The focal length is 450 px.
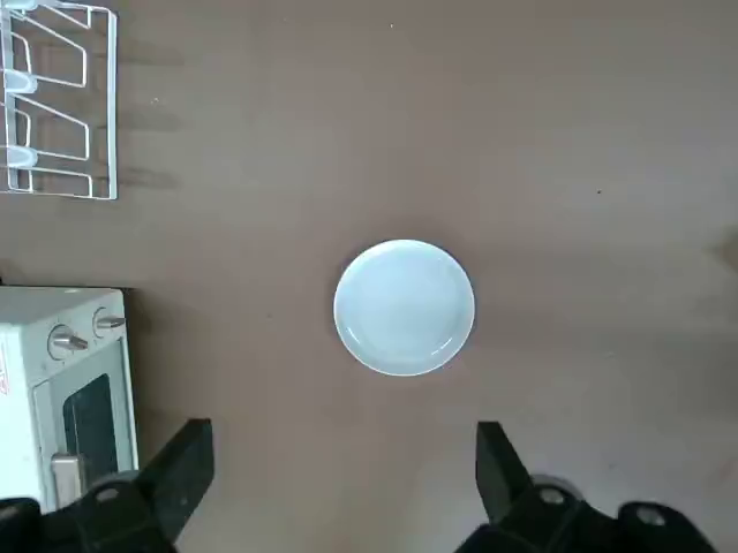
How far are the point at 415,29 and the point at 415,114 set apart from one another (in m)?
0.100

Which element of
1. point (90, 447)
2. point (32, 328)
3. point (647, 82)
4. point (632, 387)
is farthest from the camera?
point (632, 387)

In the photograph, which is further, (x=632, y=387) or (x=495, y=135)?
(x=632, y=387)

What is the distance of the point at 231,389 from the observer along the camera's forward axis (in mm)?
631

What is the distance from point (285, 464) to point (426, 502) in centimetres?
21.6

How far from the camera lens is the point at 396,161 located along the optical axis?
22.58 inches

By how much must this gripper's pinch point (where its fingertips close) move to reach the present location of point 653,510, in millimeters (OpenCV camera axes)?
(65, -5, -67)

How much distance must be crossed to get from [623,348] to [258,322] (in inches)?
19.89

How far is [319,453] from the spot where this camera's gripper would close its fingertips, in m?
0.535

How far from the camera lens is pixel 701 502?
660mm

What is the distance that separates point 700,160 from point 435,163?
0.342 meters

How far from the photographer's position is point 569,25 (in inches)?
21.36

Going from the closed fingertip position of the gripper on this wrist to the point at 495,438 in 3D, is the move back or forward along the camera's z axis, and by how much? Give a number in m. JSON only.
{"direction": "back", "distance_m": 0.032}

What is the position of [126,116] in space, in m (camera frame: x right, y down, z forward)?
(-0.312, -0.212, 0.565)

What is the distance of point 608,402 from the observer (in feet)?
2.073

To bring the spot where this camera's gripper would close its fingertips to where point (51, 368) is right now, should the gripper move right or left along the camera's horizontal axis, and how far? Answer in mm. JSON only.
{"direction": "left", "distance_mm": 314}

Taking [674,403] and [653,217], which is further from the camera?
[674,403]

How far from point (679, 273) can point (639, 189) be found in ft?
0.425

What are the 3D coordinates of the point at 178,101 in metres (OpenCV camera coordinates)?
(-0.244, -0.229, 0.562)

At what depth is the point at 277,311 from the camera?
2.002 feet

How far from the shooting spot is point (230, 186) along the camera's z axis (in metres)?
0.580

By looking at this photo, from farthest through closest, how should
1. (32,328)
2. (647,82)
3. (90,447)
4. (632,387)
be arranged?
(632,387) → (647,82) → (90,447) → (32,328)

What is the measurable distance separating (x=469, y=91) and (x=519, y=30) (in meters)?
0.092

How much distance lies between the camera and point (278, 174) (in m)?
0.577

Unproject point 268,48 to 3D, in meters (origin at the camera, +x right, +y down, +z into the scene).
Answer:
(-0.127, -0.290, 0.550)

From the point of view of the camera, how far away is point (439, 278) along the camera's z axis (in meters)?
0.588
